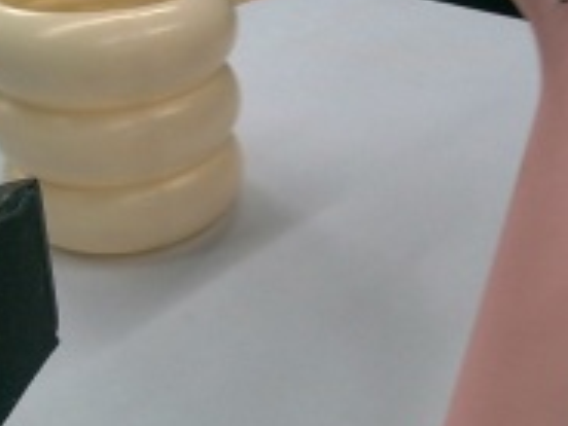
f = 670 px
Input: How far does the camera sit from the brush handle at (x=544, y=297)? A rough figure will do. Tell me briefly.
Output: From the viewpoint of this photo, the brush handle at (x=544, y=297) is 0.13 metres away.
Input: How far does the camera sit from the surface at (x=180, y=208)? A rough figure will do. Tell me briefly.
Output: From the viewpoint of this photo, the surface at (x=180, y=208) is 0.26 metres away.
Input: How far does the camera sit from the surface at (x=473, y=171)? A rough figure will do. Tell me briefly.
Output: From the viewpoint of this photo, the surface at (x=473, y=171) is 0.33 metres away.
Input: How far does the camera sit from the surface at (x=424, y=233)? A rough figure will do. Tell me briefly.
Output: From the viewpoint of this photo, the surface at (x=424, y=233) is 0.29 metres away.
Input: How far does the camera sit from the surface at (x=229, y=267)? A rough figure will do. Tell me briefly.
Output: From the viewpoint of this photo, the surface at (x=229, y=267) is 0.27 metres away.
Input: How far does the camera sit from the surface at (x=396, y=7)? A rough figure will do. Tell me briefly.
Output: From the viewpoint of this photo, the surface at (x=396, y=7) is 0.54 metres away.
